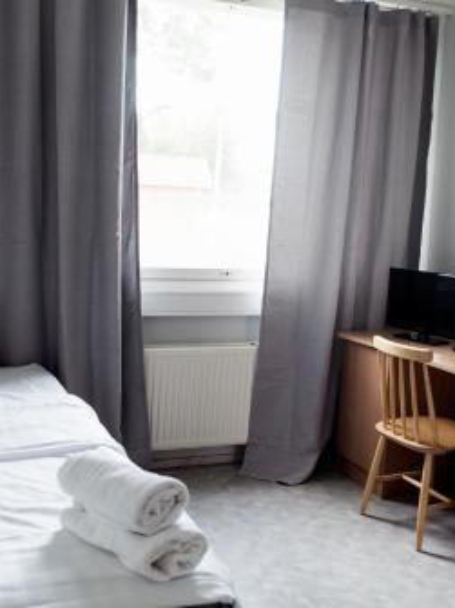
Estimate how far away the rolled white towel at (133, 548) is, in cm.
146.7
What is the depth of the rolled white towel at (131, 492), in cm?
151.6
